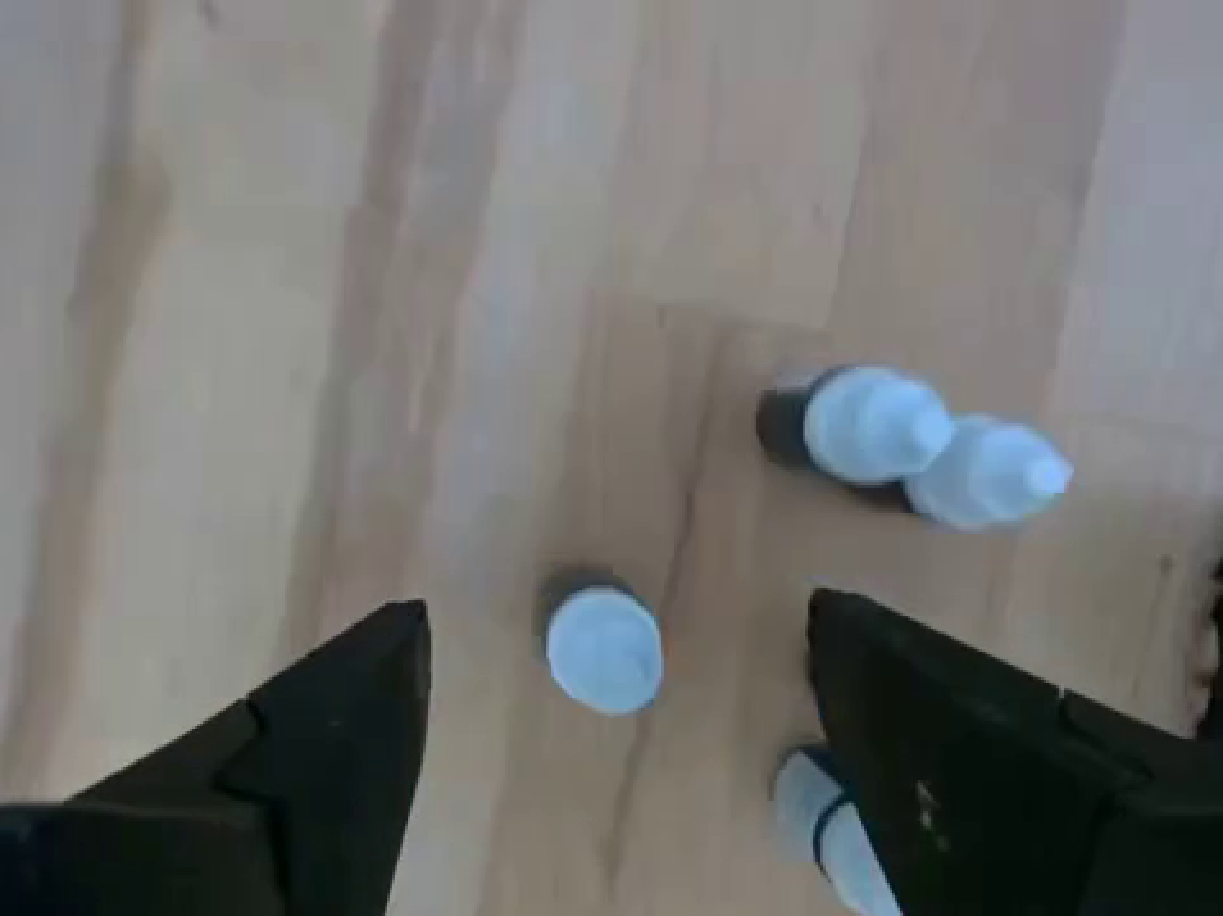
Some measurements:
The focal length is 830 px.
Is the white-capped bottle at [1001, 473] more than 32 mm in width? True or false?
false
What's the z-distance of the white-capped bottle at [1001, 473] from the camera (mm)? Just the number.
119
